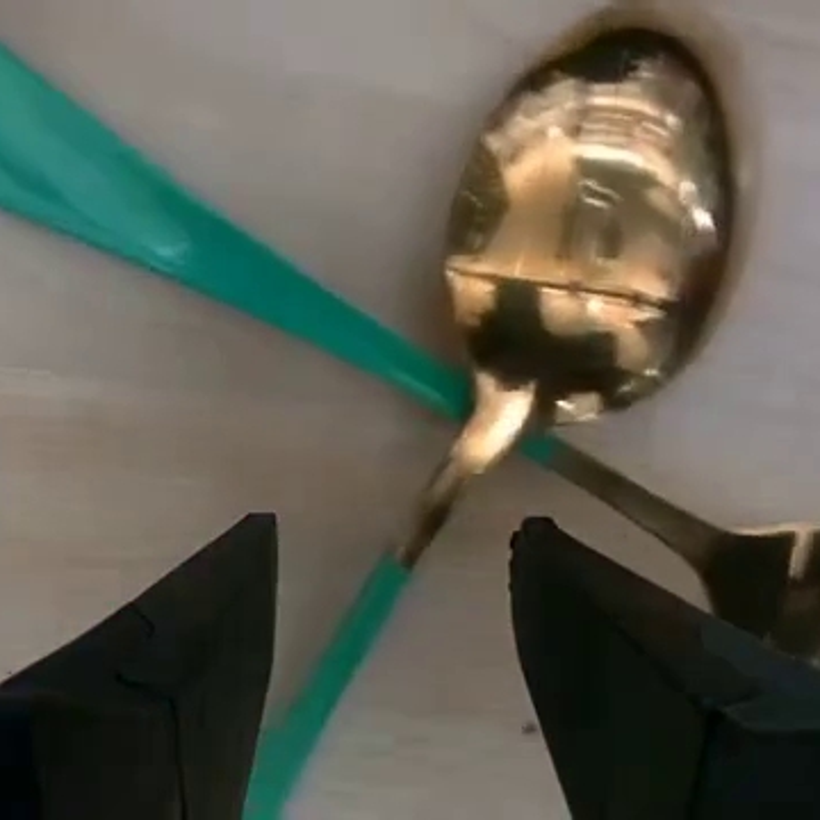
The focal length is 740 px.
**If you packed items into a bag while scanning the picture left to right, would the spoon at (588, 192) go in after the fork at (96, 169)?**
yes

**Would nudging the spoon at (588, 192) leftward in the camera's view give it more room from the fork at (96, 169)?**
no

